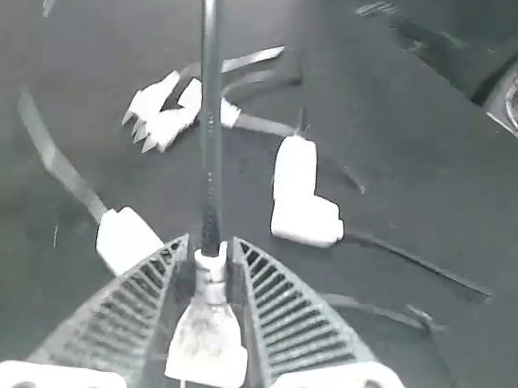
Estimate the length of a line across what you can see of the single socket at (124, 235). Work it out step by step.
Physical size ~ 3.8 cm
Endpoints: (99, 255), (144, 221)
Apparent size = sqrt((144 - 99)**2 + (255 - 221)**2) = 56 px
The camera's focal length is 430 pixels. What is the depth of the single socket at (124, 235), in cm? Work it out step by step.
Depth = focal length * physical size / apparent size = 430 * 3.8 / 56 = 29.2 cm
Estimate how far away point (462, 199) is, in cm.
37.9
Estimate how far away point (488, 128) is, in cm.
42.0
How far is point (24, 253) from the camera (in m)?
0.291
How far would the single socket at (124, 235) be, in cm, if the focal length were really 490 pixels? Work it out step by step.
Depth = focal length * physical size / apparent size = 490 * 3.8 / 56 = 33.2 cm
